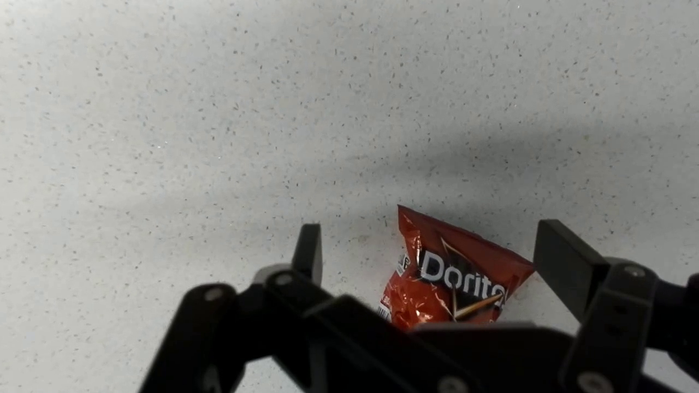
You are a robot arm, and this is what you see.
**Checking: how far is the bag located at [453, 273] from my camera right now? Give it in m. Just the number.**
0.298

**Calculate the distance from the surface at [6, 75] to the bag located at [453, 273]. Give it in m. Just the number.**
0.360

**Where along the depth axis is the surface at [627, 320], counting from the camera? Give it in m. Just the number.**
0.089

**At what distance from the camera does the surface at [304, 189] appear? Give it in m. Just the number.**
0.326

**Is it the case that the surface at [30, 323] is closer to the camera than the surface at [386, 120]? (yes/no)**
No.

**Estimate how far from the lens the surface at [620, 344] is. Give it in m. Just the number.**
0.082

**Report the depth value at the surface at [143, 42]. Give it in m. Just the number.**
0.289

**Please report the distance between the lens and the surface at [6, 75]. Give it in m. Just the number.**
0.294

